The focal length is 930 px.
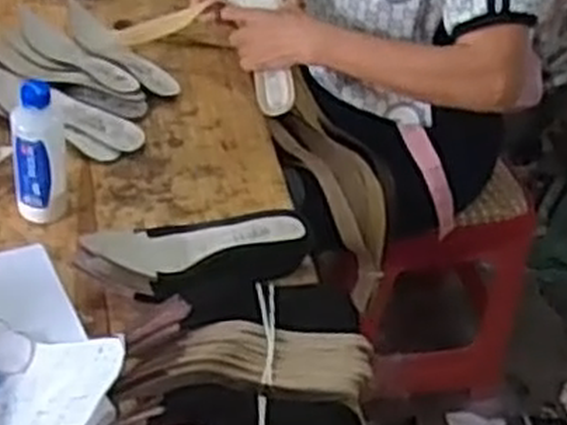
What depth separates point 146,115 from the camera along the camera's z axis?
1.220 m

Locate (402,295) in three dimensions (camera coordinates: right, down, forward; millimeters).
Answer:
(235, 168, 1919)

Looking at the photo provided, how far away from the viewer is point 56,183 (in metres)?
1.027

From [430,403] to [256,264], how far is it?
0.855 metres

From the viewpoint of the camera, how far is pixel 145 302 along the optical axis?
97.4 cm

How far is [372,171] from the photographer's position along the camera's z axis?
1.318 m

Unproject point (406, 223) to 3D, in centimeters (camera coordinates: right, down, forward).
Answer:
(17.4, 1.7, 137.2)

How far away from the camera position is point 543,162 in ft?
7.599

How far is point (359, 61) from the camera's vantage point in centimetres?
115.0

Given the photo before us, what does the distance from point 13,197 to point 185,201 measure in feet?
0.673

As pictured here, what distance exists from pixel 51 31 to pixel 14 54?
0.090 m

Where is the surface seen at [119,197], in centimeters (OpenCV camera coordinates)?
(-19.8, -1.8, 110.5)

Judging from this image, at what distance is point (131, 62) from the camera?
50.01 inches

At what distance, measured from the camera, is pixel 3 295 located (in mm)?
952

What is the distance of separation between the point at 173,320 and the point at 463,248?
2.319 feet

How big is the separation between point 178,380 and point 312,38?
50.5 cm

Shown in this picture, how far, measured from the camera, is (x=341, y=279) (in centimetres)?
133.8
